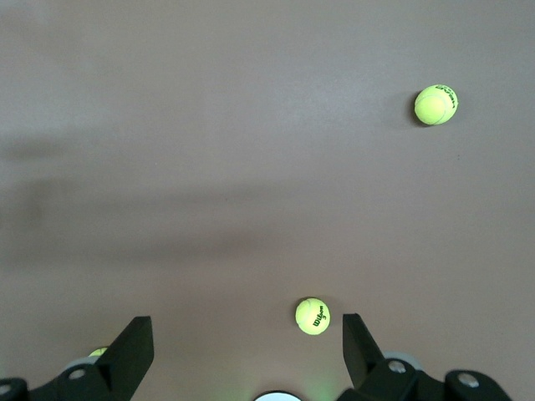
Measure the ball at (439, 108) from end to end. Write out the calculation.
Physical size ≈ 6.4 cm
Edge pixels: (422, 91), (449, 118)
Size in the image = sqrt((449 - 422)^2 + (118 - 91)^2) = 38 px
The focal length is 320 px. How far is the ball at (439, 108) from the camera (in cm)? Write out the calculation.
Distance = focal length * physical size / size in the image = 320 * 6.4 / 38 = 53.9 cm
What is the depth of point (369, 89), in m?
0.58
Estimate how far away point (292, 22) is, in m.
0.56
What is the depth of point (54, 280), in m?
0.68
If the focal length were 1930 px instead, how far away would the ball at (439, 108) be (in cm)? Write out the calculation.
Distance = focal length * physical size / size in the image = 1930 * 6.4 / 38 = 325.1 cm
